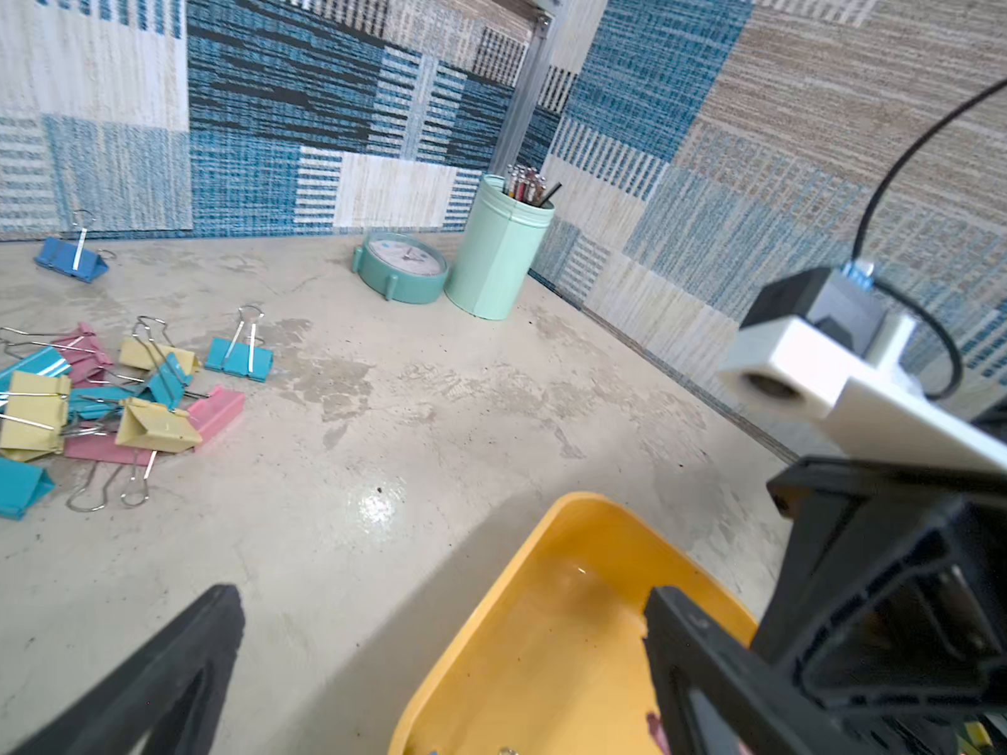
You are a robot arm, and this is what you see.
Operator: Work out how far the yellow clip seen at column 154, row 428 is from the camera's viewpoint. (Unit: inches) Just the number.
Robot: 10.3
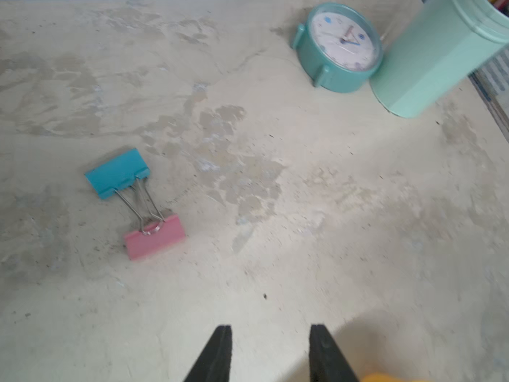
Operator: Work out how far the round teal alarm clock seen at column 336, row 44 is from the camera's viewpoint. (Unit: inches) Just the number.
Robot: 13.7
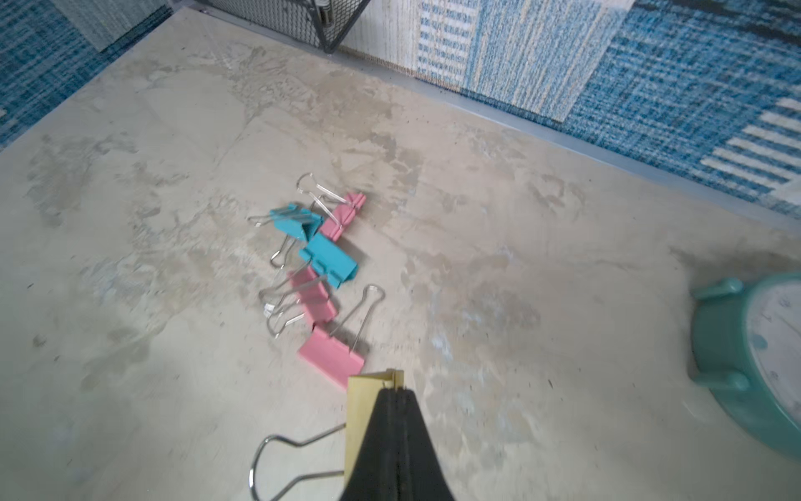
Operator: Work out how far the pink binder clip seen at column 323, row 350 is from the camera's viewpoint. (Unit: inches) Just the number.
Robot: 9.1
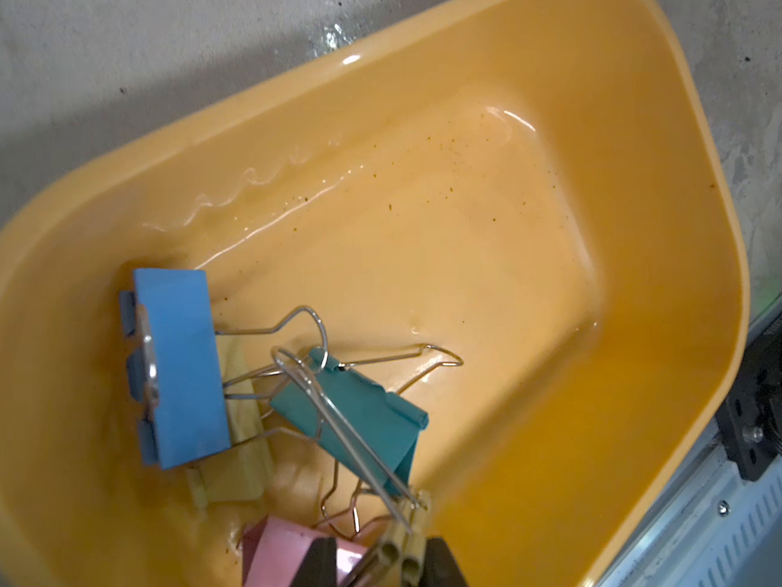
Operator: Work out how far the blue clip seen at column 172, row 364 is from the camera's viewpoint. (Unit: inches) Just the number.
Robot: 4.4
